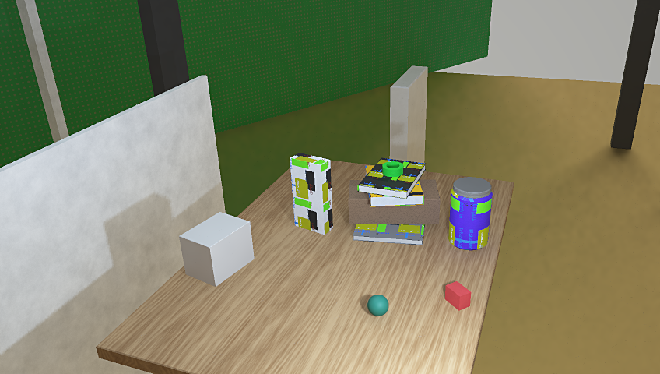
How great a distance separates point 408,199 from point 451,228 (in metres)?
0.116

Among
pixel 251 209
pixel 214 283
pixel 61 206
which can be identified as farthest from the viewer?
pixel 251 209

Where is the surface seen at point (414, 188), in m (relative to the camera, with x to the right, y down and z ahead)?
(0.198, 0.005, 1.332)

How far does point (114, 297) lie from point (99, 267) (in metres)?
0.114

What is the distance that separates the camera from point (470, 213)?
123.4 cm

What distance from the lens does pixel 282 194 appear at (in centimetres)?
157.4

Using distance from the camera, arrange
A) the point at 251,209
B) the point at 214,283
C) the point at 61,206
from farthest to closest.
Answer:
the point at 251,209
the point at 61,206
the point at 214,283

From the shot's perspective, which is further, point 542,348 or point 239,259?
point 542,348

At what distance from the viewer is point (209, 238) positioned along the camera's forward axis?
46.52 inches

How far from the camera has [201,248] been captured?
116.7 centimetres

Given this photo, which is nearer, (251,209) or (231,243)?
(231,243)

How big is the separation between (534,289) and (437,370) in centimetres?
149.8

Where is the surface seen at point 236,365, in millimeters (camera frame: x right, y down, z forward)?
(-162, 308, 982)

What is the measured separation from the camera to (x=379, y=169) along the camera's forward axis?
1.398 metres

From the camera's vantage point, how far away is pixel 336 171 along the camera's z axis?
1697mm

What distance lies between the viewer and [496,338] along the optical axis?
2047 millimetres

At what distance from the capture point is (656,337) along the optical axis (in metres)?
2.019

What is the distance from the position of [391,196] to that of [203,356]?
54.5 centimetres

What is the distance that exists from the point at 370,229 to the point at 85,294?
0.745 m

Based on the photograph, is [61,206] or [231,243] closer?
[231,243]

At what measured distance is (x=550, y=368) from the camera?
190.3 centimetres

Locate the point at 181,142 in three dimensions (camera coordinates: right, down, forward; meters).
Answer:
(-0.457, -0.138, 1.746)

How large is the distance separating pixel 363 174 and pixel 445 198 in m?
0.271
